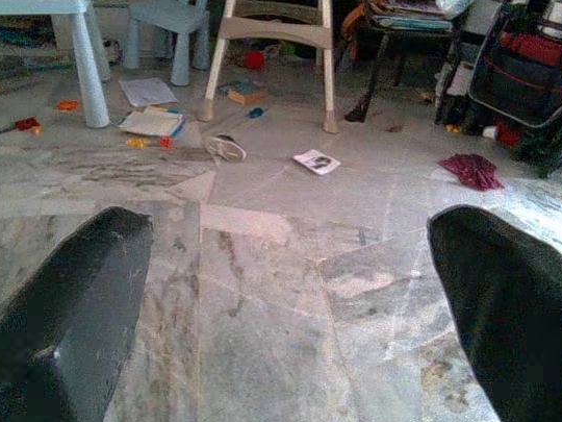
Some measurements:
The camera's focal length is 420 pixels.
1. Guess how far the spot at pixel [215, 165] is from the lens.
145 centimetres
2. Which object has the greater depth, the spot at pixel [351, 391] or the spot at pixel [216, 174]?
the spot at pixel [216, 174]
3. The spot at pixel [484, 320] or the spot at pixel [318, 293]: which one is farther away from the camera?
the spot at pixel [318, 293]
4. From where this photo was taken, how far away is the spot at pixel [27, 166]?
132 centimetres
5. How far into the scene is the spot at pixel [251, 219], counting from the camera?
126 centimetres
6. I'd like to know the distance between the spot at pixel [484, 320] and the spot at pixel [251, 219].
119 centimetres
